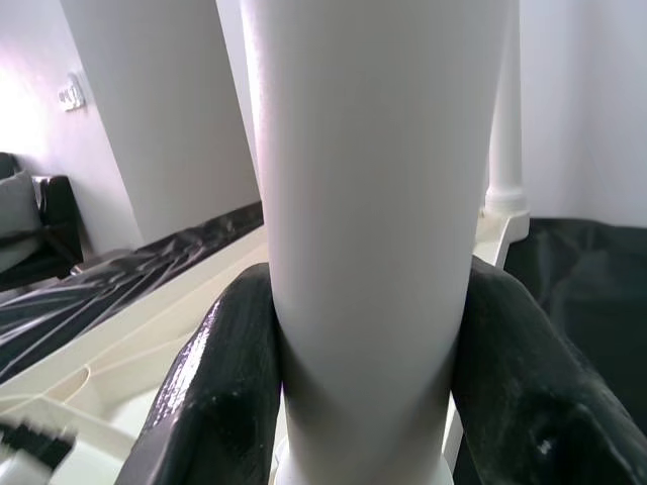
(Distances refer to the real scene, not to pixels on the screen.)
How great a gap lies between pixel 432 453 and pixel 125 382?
1.022 ft

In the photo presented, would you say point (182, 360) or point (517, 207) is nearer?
point (182, 360)

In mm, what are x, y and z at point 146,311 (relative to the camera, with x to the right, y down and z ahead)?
(-198, 85, 451)

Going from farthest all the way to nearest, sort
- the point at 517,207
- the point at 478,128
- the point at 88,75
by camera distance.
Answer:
1. the point at 88,75
2. the point at 517,207
3. the point at 478,128

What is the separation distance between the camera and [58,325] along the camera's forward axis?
47.9 cm

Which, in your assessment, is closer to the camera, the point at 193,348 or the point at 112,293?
the point at 193,348

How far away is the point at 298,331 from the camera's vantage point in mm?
66

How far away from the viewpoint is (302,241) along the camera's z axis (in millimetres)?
61

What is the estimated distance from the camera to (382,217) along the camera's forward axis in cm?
5.8

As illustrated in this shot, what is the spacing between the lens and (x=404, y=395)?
0.067 metres

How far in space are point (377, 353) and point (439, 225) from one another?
0.022 metres

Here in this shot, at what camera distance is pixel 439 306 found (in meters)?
0.064

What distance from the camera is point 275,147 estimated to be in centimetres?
6.1

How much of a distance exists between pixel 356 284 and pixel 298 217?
13mm

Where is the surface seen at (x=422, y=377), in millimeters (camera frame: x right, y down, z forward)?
(16, 23, 67)

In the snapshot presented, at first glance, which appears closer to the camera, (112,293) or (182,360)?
(182,360)

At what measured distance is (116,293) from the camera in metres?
0.565

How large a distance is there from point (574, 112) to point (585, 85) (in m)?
0.028

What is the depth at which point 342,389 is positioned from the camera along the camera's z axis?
67 millimetres

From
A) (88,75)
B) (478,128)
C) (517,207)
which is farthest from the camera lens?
(88,75)

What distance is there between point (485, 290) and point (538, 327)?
11mm

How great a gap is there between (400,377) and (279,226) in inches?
1.22

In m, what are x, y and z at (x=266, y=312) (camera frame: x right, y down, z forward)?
(-0.010, 0.013, 0.068)
